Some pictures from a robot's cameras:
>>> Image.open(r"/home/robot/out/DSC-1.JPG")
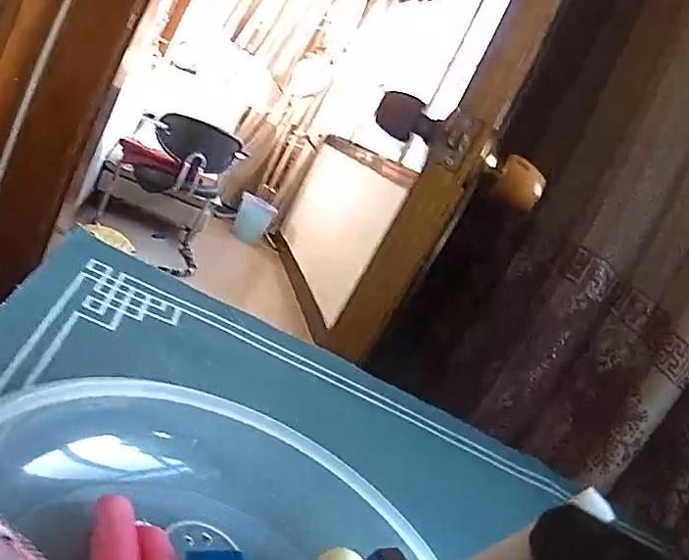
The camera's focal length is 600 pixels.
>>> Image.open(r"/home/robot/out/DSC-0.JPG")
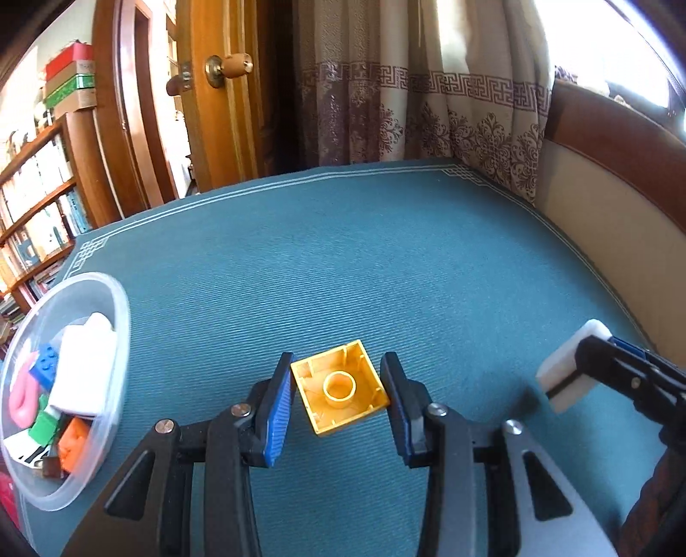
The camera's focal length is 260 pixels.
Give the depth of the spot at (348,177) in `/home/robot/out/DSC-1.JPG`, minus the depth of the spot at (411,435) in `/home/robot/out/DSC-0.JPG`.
3.43 metres.
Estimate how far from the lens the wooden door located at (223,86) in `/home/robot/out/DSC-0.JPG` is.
0.37 metres.
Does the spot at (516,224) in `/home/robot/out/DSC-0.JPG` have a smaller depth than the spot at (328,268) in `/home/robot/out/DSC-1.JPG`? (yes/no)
Yes.
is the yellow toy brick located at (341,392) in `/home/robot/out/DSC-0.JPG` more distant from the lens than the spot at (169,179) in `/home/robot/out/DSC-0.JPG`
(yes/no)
No.
